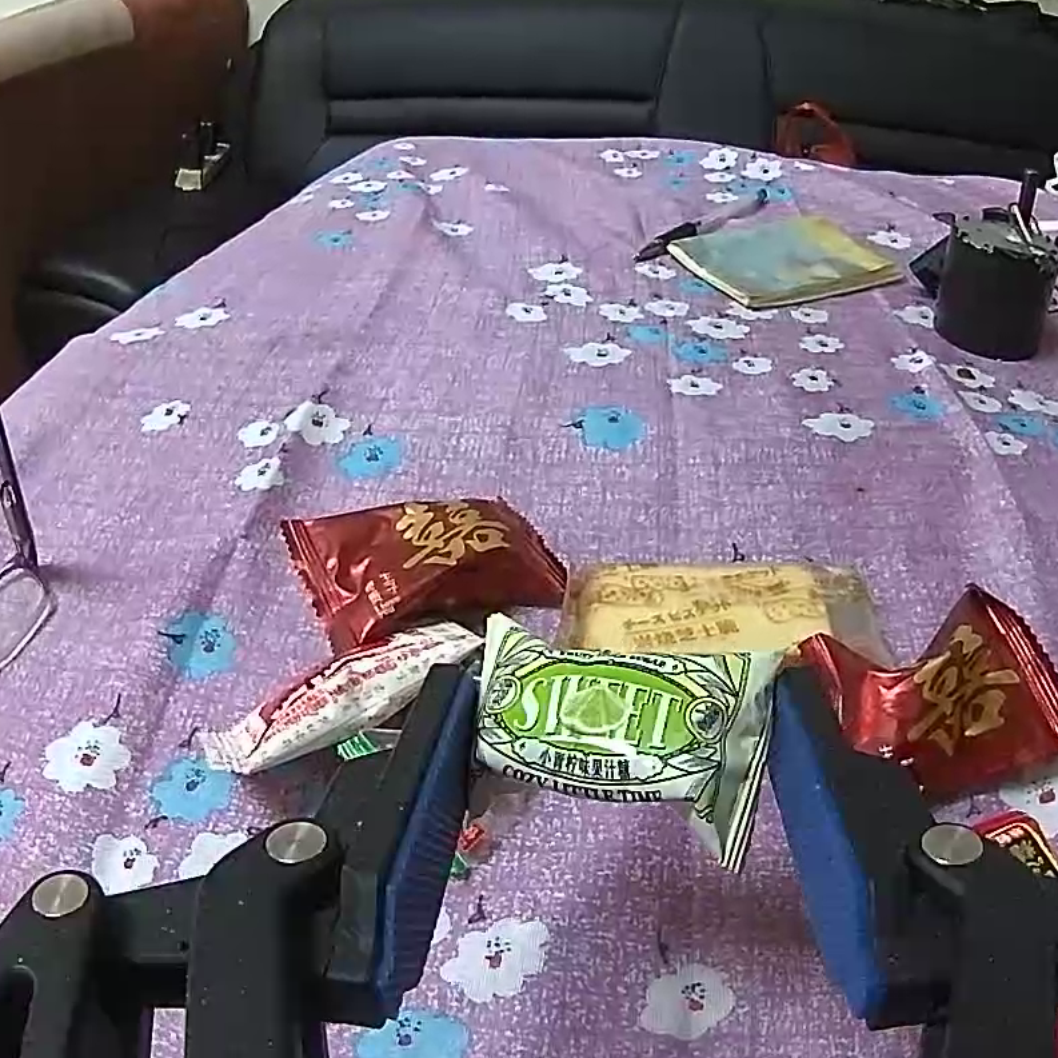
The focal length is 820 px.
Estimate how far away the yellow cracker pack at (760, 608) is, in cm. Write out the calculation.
True size ≈ 8.6 cm
Opposite edges: (566, 602), (875, 613)
Apparent size = √((875 − 566)² + (613 − 602)²) = 309 px
Depth = focal length × true size ÷ apparent size = 820 × 8.6 ÷ 309 = 22.8 cm
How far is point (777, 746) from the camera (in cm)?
11.1
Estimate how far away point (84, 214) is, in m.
1.136
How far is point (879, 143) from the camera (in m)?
1.291
